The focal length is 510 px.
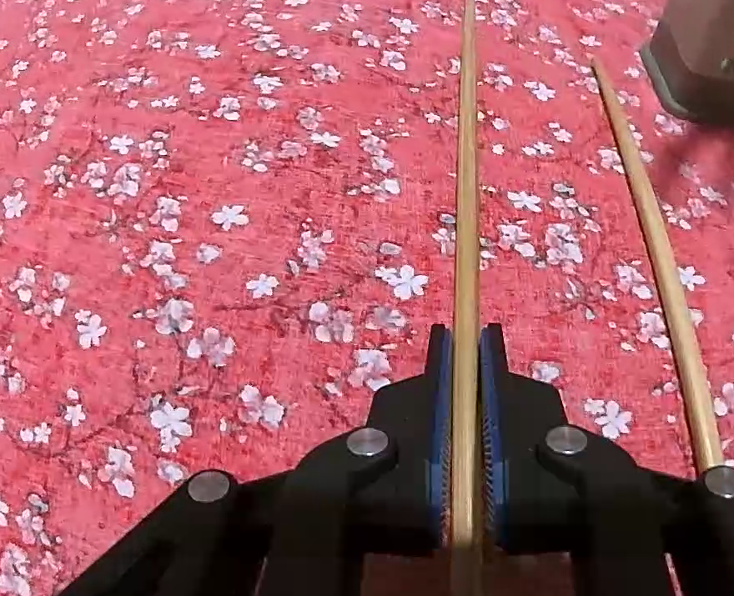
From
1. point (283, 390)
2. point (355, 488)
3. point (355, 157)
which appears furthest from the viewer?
point (355, 157)

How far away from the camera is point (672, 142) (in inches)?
6.82

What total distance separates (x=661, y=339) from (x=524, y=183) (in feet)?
0.224

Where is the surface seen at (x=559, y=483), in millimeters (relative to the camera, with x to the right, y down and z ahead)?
(28, 29, 71)

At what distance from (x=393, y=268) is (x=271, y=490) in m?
0.081

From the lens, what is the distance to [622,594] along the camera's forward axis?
48 mm

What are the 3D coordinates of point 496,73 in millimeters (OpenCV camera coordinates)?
(51, -91, 191)

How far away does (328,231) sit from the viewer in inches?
5.98

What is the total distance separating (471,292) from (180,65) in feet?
0.510

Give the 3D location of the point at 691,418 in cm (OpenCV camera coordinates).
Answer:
(8.5, 3.6, 11.7)

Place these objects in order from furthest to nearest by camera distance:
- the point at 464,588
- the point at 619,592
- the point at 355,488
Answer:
the point at 464,588
the point at 355,488
the point at 619,592

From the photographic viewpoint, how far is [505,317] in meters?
0.138

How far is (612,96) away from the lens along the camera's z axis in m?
0.174

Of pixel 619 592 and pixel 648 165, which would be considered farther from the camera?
pixel 648 165

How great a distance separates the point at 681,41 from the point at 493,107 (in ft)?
0.299

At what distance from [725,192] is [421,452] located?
0.162 metres

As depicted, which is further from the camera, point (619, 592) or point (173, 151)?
point (173, 151)

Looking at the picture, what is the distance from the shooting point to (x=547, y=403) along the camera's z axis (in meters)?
0.088

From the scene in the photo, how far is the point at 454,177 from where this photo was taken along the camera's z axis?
0.533 feet

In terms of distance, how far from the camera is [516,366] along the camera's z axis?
0.130 meters

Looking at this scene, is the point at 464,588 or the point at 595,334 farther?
the point at 595,334

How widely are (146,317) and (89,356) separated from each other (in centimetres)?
2.1

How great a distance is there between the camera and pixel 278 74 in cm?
19.0
